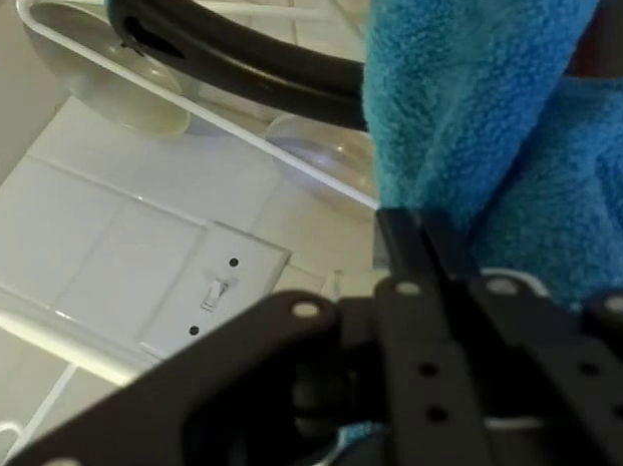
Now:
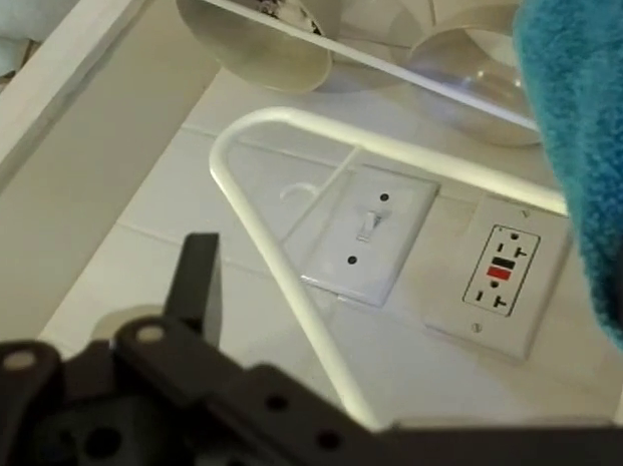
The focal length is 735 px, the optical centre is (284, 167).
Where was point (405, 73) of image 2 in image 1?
[264, 144]
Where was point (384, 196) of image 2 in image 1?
[234, 262]
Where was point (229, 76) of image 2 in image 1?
[80, 107]
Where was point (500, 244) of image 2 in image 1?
hidden
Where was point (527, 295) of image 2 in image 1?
hidden
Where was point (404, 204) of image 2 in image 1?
[253, 272]
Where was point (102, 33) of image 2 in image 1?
out of view
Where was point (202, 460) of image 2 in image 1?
on the gripper
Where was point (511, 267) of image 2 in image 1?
hidden
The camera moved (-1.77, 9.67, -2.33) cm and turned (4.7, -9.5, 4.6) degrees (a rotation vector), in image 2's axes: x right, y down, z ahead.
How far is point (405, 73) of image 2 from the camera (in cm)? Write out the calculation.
Match in image 1: (264, 144)
Lens distortion: small
Without the rotation = (264, 144) rotated by (-4.7, 9.5, -4.6) degrees = (387, 201)
Shift in y = 201 − 73 = 128 px
Pixels from centre = 201 − 167 = 34 px
Depth = (focal length × move down − pixels from centre × move ahead) / shift = (735 × 9.67 − 34 × (-2.33)) / 128 = (7107.45 − (-79.22)) / 128 = 7186.67 / 128 = 56.1 cm
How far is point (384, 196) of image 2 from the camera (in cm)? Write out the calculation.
Match in image 1: (234, 262)
Lens distortion: small
Without the rotation = (234, 262) rotated by (-4.7, 9.5, -4.6) degrees = (367, 323)
Shift in y = 323 − 196 = 127 px
Pixels from centre = 323 − 167 = 156 px
Depth = (focal length × move down − pixels from centre × move ahead) / shift = (735 × 9.67 − 156 × (-2.33)) / 127 = (7107.45 − (-363.48)) / 127 = 7470.93 / 127 = 58.8 cm
